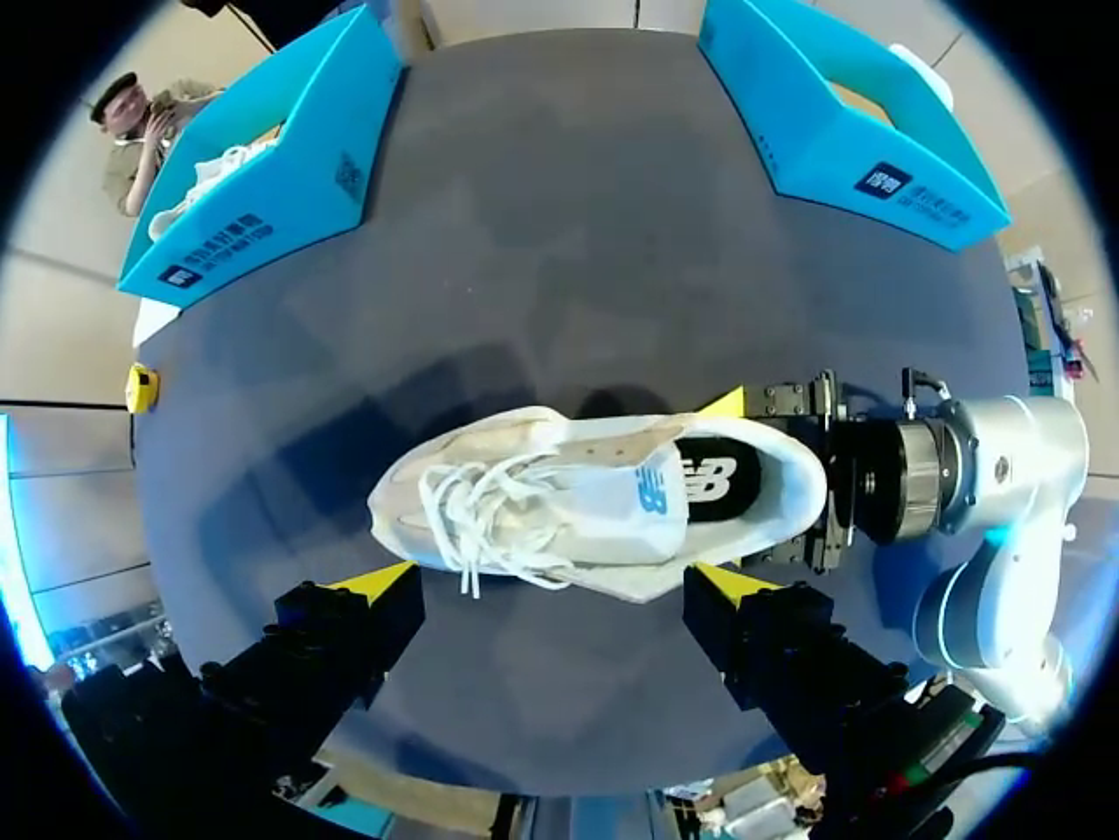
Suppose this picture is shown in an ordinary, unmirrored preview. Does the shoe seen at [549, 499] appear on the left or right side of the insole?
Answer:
left
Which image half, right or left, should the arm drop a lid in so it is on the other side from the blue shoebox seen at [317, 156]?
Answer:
right
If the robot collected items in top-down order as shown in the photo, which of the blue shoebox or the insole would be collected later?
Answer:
the insole
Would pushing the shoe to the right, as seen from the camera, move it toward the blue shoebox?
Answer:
no
